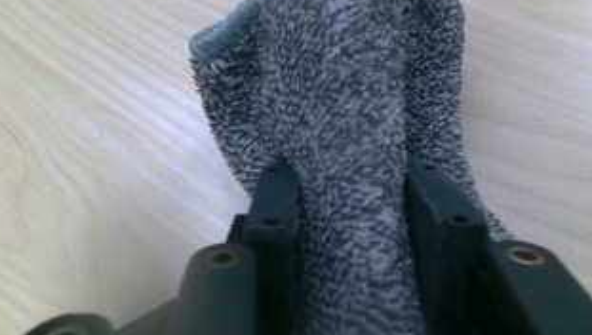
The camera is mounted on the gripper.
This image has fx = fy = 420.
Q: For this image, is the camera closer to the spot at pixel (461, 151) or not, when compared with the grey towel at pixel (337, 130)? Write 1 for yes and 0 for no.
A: 0
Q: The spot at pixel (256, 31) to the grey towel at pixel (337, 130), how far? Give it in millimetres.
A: 35mm
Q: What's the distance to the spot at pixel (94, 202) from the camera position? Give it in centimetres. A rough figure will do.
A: 15cm
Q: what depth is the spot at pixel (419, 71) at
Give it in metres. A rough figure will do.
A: 0.11m
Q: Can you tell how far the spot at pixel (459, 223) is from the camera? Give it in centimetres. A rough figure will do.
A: 7cm
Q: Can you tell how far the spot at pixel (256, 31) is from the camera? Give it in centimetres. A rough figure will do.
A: 10cm
